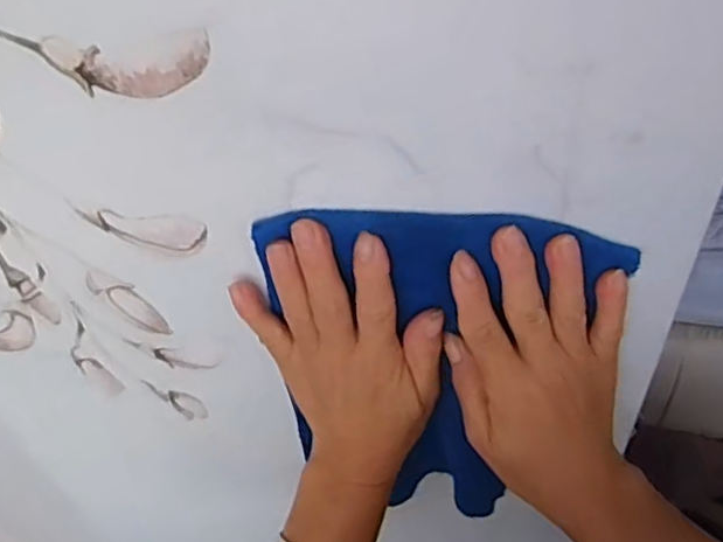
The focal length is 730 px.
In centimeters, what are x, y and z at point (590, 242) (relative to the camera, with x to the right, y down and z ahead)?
(11.0, -1.4, 33.9)

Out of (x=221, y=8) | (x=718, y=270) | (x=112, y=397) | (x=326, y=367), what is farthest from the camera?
(x=718, y=270)

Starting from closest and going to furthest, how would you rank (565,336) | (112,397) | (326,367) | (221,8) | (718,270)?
(221,8) → (565,336) → (326,367) → (112,397) → (718,270)

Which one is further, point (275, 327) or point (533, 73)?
point (275, 327)

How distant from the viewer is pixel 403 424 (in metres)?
0.404

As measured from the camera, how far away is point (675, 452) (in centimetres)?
157.0

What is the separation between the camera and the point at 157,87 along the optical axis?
316 millimetres

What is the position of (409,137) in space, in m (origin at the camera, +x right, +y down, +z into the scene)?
(0.021, -0.057, 0.314)

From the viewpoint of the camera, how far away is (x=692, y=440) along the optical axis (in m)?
1.569

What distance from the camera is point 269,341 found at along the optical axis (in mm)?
406

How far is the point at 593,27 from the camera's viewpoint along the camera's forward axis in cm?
27.6

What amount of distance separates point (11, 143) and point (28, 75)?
0.044m

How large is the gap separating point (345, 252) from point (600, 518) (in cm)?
19.7

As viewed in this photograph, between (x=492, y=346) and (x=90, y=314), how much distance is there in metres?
0.235

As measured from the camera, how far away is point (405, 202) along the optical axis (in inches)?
13.35

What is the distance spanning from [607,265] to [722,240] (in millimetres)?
1152

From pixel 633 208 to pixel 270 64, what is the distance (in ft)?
0.561

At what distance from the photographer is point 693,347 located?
54.63 inches

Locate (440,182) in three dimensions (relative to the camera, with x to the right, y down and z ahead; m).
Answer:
(0.037, -0.039, 0.328)

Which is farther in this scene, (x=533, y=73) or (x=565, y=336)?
(x=565, y=336)

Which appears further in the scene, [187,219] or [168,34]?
[187,219]

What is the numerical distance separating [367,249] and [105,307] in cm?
17.2

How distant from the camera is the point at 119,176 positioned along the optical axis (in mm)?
361
